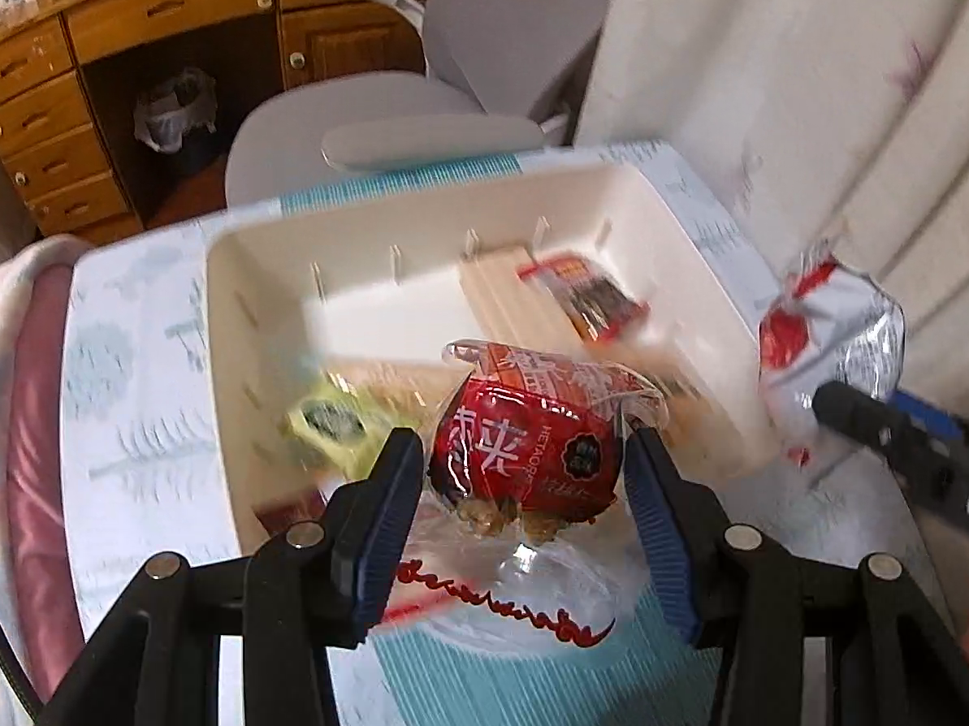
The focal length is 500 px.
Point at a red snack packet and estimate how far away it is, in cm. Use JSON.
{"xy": [530, 433], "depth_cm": 10.3}
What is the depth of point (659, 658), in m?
0.243
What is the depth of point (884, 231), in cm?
32.2
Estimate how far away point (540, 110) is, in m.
0.578
